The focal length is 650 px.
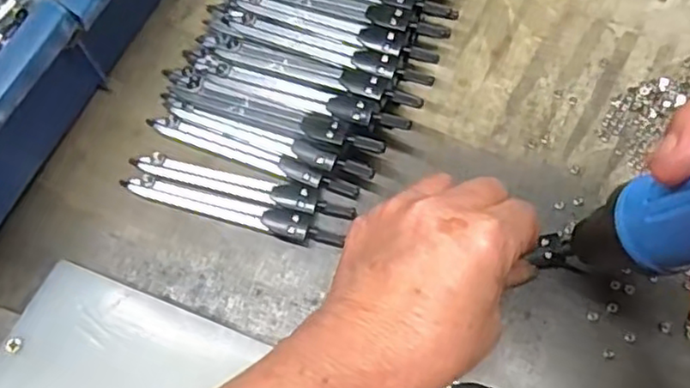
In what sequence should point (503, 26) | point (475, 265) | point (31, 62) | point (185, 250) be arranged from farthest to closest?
point (503, 26) > point (185, 250) > point (31, 62) > point (475, 265)

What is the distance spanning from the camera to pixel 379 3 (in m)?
0.33

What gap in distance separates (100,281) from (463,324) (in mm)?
170

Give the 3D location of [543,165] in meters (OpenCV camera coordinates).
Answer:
(0.099, -0.014, 0.321)

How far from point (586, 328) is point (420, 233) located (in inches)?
4.14

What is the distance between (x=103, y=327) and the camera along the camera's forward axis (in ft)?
0.98

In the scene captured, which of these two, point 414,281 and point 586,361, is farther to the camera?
point 586,361

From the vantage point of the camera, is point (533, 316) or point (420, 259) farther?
point (533, 316)

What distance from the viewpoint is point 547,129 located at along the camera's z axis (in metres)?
0.33

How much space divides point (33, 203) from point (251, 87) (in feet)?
0.41

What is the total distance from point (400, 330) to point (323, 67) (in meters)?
0.14

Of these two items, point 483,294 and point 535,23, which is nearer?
point 483,294

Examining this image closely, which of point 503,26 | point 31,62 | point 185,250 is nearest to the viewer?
point 31,62

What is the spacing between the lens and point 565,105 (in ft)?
1.09

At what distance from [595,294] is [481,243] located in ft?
0.31

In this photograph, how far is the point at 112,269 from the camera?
0.31 metres

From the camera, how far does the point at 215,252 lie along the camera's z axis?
12.36 inches

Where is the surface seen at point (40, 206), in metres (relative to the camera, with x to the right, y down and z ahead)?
(-0.152, 0.006, 0.325)

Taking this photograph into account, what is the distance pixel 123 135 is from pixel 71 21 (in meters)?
0.07

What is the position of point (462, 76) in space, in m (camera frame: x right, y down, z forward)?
(0.062, -0.062, 0.340)

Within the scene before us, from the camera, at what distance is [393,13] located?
320mm

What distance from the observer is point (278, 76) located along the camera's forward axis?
0.32m

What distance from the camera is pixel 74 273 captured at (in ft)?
0.99
